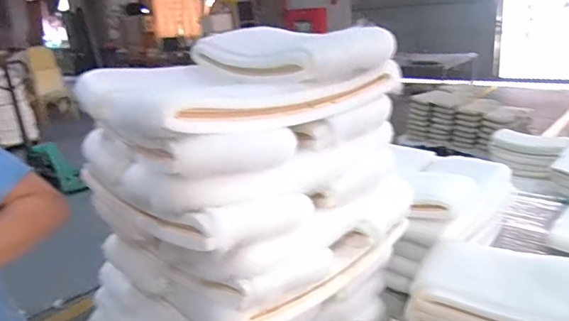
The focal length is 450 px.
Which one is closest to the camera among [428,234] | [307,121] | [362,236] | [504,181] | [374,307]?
[307,121]

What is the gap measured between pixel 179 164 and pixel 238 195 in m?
0.093

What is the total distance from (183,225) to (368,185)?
336 mm

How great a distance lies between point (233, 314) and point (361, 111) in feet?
1.243

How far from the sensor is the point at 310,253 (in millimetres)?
713

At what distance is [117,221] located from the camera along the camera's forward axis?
83.7 centimetres

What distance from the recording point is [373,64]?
0.738 meters

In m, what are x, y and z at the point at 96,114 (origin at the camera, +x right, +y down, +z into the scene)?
(-0.305, -0.074, 0.735)

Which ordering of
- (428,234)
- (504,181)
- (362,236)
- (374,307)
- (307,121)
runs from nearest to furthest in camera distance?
1. (307,121)
2. (362,236)
3. (374,307)
4. (428,234)
5. (504,181)

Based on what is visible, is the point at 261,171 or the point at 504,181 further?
the point at 504,181

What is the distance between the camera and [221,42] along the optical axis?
3.023 feet

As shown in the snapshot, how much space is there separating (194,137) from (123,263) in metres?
0.430

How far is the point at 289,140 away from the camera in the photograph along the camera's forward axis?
26.31 inches

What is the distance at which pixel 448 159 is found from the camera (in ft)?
4.390

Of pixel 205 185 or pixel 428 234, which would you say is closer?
pixel 205 185

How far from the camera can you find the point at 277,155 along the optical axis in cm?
65.0

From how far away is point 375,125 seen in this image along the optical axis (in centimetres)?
78.2

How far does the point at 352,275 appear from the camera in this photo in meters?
0.821

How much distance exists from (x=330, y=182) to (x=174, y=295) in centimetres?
33.0

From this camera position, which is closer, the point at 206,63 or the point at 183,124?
the point at 183,124

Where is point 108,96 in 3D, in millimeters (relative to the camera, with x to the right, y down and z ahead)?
(-284, -103, 731)

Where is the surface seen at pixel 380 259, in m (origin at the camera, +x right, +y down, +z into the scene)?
(0.186, 0.192, 0.876)

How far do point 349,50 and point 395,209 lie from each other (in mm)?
332
